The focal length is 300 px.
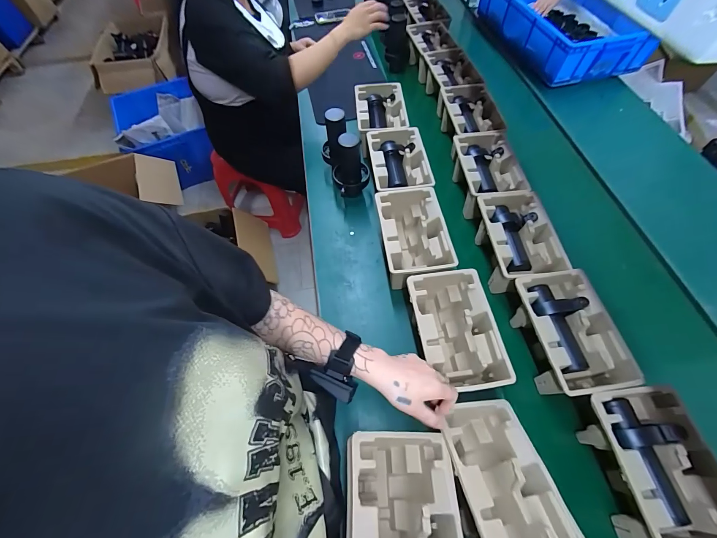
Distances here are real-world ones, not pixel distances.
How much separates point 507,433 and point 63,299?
0.566 m

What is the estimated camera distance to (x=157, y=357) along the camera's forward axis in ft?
0.575

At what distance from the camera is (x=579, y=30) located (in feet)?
4.393

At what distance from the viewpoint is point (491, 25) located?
1.316 m

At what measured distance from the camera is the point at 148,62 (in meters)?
2.034

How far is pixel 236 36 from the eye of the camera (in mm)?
891

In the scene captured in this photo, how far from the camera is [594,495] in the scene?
537 millimetres

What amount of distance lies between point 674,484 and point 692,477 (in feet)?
0.087

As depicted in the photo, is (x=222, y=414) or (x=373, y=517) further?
(x=373, y=517)

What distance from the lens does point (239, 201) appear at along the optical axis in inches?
76.25

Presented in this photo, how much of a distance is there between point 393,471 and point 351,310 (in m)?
0.319

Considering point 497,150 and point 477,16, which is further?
point 477,16

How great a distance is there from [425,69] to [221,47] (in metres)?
0.678

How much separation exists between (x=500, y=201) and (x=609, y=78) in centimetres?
87.6

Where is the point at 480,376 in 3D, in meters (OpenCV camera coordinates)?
(0.242, 0.212, 0.597)

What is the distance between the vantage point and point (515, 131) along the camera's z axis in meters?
1.424

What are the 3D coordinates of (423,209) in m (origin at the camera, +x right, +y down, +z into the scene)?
(0.158, -0.144, 0.733)

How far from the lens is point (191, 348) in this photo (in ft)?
0.649

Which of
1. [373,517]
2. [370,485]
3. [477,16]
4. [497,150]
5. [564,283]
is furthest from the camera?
[477,16]

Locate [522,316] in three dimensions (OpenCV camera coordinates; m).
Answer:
(0.350, 0.102, 0.641)

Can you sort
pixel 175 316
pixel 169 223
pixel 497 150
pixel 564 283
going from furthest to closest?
1. pixel 497 150
2. pixel 564 283
3. pixel 169 223
4. pixel 175 316

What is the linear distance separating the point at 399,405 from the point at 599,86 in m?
1.400
